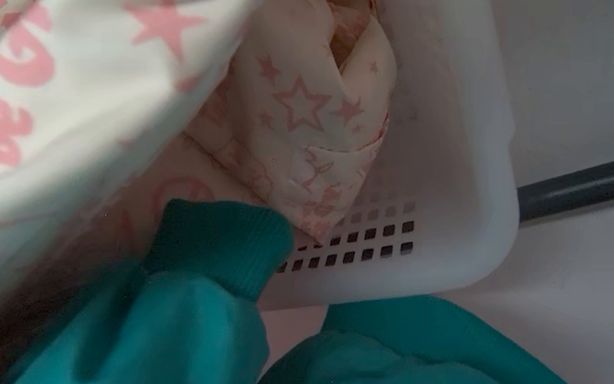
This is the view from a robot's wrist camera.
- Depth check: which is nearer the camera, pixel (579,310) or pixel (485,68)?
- Pixel (485,68)
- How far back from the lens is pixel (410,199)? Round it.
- About 23 centimetres
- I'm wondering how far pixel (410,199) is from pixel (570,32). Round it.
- About 12 centimetres
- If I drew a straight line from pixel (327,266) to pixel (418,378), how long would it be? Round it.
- About 7 centimetres
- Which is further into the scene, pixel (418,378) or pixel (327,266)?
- Pixel (327,266)
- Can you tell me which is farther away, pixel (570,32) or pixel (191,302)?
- Pixel (570,32)
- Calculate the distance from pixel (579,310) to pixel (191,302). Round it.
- About 28 centimetres
